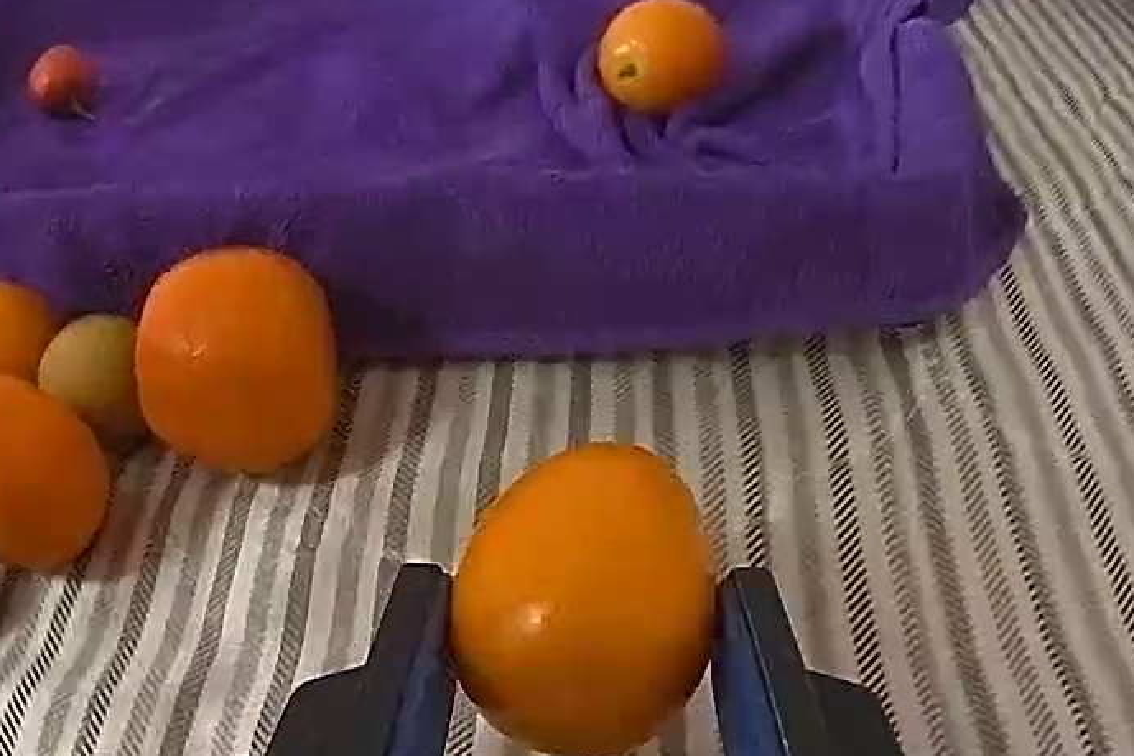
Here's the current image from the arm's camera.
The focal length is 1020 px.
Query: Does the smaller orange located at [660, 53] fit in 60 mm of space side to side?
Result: yes
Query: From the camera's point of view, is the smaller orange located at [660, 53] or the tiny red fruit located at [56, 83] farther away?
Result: tiny red fruit
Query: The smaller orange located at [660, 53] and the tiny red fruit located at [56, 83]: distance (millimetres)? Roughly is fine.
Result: 197
